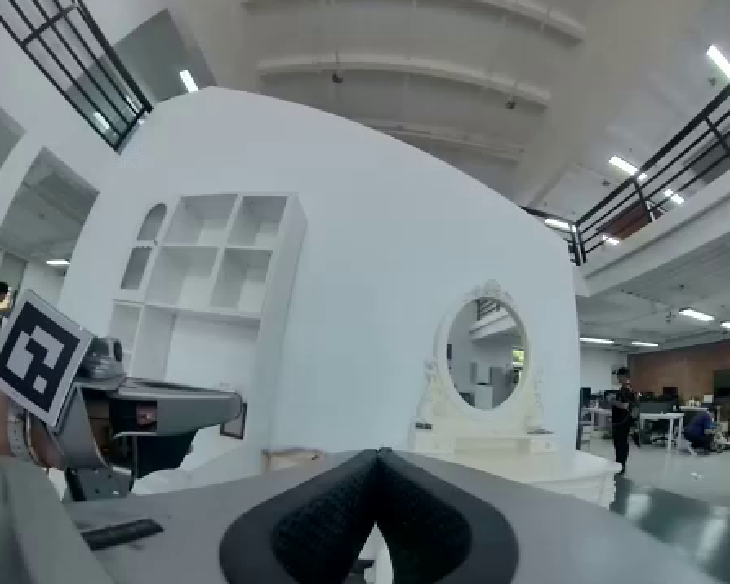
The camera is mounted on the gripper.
(1) Depth estimate for the spot at pixel (570, 413), please. Measure in centimeters.
Solution: 100.5 cm.
(2) am i right that the spot at pixel (330, 154) is further from camera than the spot at pixel (366, 455)
Write 1 for yes and 0 for no.
Solution: 1
(3) the spot at pixel (446, 483) vs the spot at pixel (451, 426), which is further away
Solution: The spot at pixel (451, 426).
(4) Find the depth of the spot at pixel (525, 274). Measure in centimeters.
Solution: 127.9 cm.
(5) Range to the spot at pixel (337, 493) in centimeters?
Solution: 7.1 cm.
